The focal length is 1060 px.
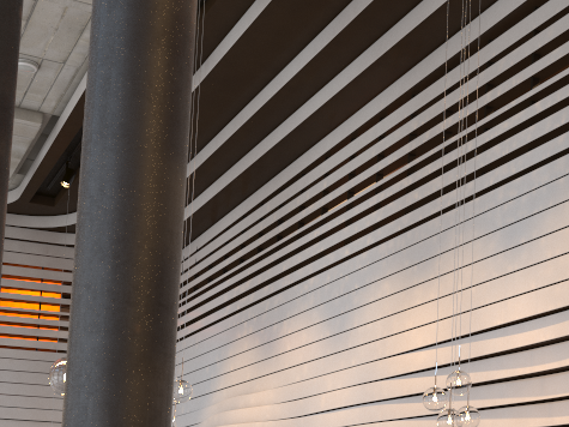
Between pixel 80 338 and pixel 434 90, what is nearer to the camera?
pixel 80 338

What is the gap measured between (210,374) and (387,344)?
4.57m

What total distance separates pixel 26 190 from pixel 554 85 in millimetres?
9365

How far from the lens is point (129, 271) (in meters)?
3.64

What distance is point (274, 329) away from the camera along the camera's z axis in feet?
37.4

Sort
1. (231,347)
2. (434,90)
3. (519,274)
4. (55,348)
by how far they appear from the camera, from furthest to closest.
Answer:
(55,348), (231,347), (434,90), (519,274)

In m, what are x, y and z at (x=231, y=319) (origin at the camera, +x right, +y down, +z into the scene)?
(-0.63, 1.26, 12.70)

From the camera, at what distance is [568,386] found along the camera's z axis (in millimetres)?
7025

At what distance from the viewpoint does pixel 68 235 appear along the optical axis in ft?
53.9

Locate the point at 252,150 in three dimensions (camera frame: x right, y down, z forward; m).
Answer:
(-0.35, -0.67, 12.13)

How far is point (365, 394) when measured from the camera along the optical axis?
30.2 feet

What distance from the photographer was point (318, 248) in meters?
10.7

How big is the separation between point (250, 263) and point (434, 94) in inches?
161

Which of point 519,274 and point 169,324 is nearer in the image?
point 169,324

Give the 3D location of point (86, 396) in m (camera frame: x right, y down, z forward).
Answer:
(-0.66, 0.61, 3.52)

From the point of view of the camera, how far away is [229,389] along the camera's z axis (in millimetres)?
12408

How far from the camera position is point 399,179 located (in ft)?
31.5

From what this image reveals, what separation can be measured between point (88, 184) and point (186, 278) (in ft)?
37.3

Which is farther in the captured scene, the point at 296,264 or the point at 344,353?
the point at 296,264

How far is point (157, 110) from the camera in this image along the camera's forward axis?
3.83 m

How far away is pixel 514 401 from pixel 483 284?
2.94 feet

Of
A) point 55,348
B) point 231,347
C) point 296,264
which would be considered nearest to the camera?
point 296,264

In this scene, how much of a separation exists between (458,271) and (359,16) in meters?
2.37
